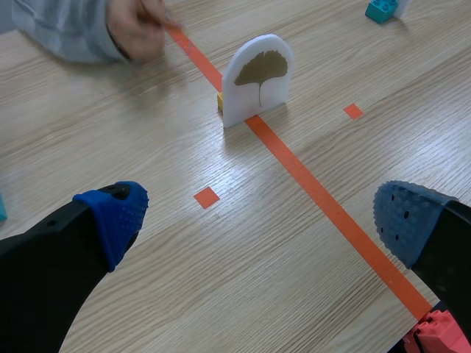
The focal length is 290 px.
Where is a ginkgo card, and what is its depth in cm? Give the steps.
Location: (257, 77)
Opposite edges: (222, 92), (293, 59)
Apparent size = sqrt((293 - 222)^2 + (92 - 59)^2) = 78 px
True size ≈ 8.3 cm
Distance from the camera = focal length * true size / apparent size = 290 * 8.3 / 78 = 30.9 cm
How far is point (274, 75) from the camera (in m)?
0.311
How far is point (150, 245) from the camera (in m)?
0.281
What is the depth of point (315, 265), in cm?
27.4
